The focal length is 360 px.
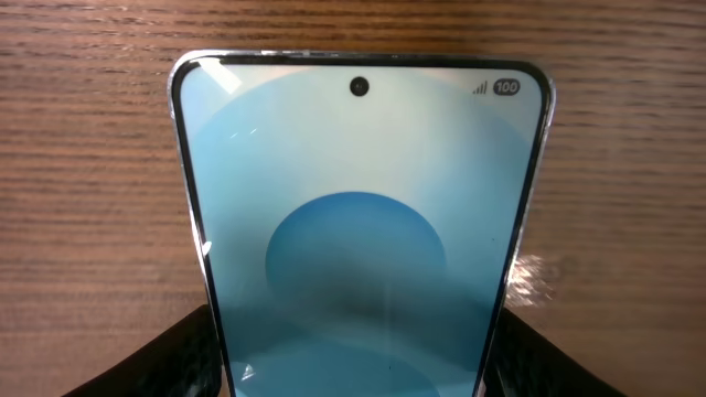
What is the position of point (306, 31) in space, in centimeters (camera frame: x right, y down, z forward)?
(-0.9, -3.4, 7.1)

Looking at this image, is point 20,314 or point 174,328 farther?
point 20,314

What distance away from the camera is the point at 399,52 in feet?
0.24

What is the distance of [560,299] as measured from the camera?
0.10m

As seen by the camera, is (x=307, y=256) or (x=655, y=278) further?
(x=655, y=278)

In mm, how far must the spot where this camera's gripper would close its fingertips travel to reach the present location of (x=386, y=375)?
17

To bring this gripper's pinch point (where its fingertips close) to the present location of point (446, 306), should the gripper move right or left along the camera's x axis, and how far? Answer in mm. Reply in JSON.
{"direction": "right", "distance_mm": 24}

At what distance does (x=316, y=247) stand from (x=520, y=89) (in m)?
0.05

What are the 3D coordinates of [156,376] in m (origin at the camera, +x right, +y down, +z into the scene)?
(-0.038, 0.034, 0.067)

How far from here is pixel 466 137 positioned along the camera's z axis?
0.233 feet

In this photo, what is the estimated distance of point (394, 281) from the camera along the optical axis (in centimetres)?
8.4

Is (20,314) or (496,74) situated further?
(20,314)

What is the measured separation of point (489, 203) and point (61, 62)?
93 mm

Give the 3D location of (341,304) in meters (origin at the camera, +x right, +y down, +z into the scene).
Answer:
(-0.003, 0.026, 0.087)

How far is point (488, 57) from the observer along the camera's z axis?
0.241 ft

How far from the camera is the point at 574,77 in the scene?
0.253ft

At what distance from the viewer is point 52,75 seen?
2.86 inches

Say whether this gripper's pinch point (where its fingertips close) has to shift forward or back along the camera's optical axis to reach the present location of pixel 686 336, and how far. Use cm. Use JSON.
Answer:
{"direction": "forward", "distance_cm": 1.9}

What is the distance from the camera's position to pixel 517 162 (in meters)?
0.07

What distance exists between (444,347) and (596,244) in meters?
0.05

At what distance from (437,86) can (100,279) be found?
0.322ft

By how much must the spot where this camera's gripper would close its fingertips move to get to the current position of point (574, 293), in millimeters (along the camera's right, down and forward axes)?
(66, -6, 9)

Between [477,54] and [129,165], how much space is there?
8.1 cm

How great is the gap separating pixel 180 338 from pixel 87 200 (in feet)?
0.13

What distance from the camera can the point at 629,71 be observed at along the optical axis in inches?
3.04
